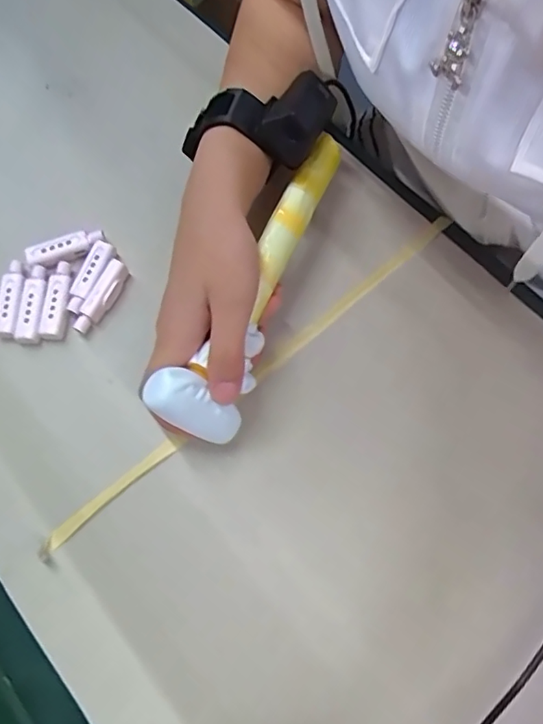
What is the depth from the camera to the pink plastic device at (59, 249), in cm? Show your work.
Opposite edges: (25, 261), (104, 235)
Actual size across the view: about 6.0 cm
Size in pixels = sqrt((104 - 25)^2 + (261 - 235)^2) = 83 px
Focal length: about 540 px
Depth = focal length * actual size / size in pixels = 540 * 6.0 / 83 = 39.0 cm
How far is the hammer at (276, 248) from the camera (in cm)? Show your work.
Opposite edges: (341, 151), (154, 414)
Actual size across the view: about 20.4 cm
Size in pixels = sqrt((341 - 154)^2 + (414 - 151)^2) = 323 px
Depth = focal length * actual size / size in pixels = 540 * 20.4 / 323 = 34.1 cm
